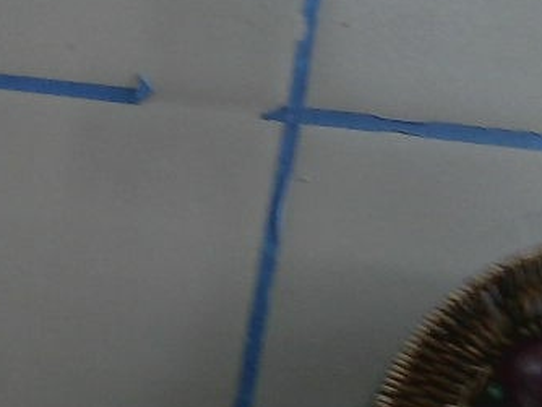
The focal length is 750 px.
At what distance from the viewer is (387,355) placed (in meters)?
0.413

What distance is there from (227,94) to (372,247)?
121mm

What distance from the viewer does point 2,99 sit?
1.475 feet

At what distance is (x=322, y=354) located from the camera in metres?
0.416

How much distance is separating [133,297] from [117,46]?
0.153 m

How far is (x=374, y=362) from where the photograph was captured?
0.413 metres

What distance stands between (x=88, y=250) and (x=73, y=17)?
147mm

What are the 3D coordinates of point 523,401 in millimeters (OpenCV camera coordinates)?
(115, 91, 360)

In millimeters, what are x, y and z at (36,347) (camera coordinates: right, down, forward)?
(-136, 84, 425)

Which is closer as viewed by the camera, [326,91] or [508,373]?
[508,373]

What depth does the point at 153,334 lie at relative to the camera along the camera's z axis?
42.2 cm

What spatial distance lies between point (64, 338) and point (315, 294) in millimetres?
146

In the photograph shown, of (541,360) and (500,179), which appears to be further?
(500,179)

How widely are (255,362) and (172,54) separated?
18.7cm

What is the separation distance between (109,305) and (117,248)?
0.108ft

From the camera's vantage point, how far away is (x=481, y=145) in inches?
16.89

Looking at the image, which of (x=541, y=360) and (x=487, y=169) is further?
(x=487, y=169)

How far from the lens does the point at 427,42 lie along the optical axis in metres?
0.440

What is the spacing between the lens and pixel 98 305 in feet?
1.400

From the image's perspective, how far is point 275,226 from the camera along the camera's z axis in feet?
1.405

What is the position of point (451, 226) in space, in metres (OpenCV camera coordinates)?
(0.098, 0.012, 0.423)
